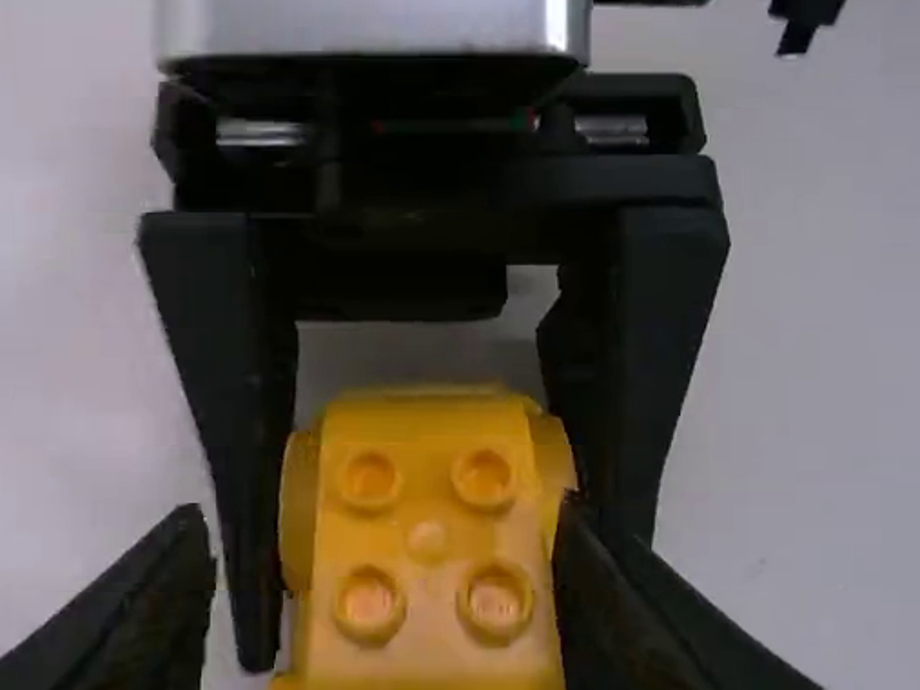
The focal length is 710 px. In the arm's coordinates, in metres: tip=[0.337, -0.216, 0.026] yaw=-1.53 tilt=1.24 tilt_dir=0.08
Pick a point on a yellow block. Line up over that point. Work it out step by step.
Yellow block: pixel (429, 532)
Where the gripper would land: (390, 565)
Gap right in the picture ≈ 0.006 m
Gap up in the picture ≈ 0.005 m
Picture right, in the arm's axes = (cos(yaw), sin(yaw)) = (cos(-1.53), sin(-1.53)) = (0.041, -0.999)
Picture up, in the arm's axes = (-sin(yaw), cos(yaw)) = (0.999, 0.041)
Move = gap right · picture right + gap up · picture up = 0.006 · (0.041, -0.999) + 0.005 · (0.999, 0.041) = (0.005, -0.006) m
Goal = tip + move = (0.337, -0.216) + (0.005, -0.006) = (0.342, -0.222) m
Distance to move = √(0.005² + (-0.006)²) = 0.008 m
Lined up to begin with (within 0.02 m)? 0.008 < 0.02, so yes
